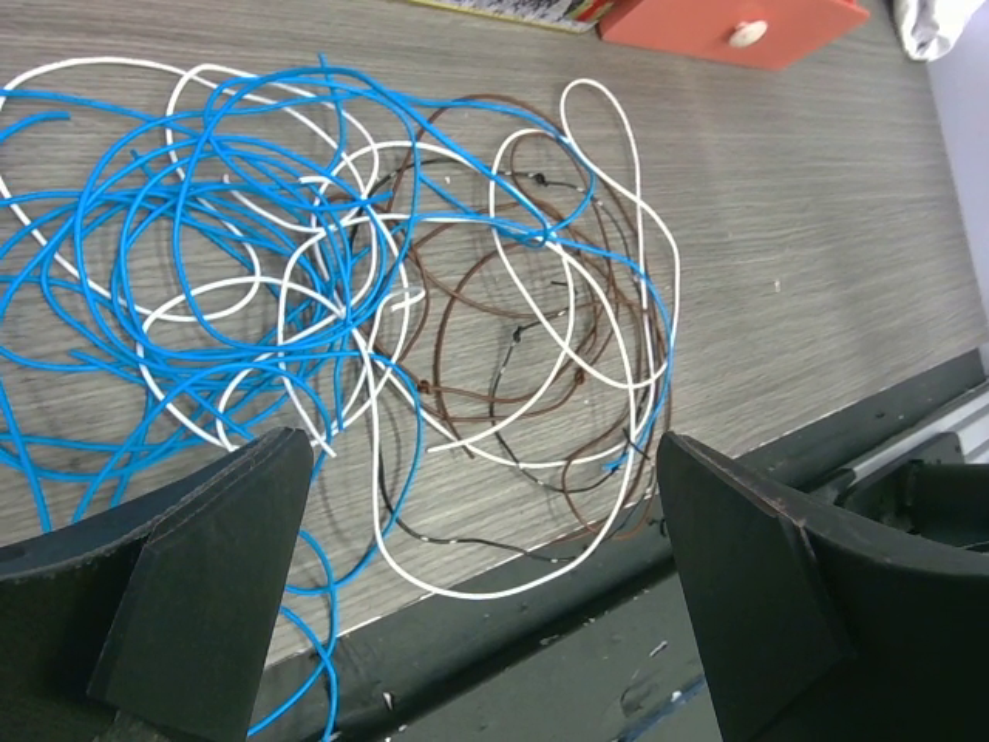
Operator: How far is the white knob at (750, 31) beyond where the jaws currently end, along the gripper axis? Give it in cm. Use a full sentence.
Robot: For the fingertips to be even with the white knob at (750, 31), the arm must advance 30.2 cm.
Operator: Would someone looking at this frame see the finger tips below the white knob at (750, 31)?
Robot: Yes.
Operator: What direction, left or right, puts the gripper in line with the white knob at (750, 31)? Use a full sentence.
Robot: With the gripper as reference, the white knob at (750, 31) sits to the right.
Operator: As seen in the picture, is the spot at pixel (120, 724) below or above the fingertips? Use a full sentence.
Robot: The spot at pixel (120, 724) appears below the fingertips in the picture.
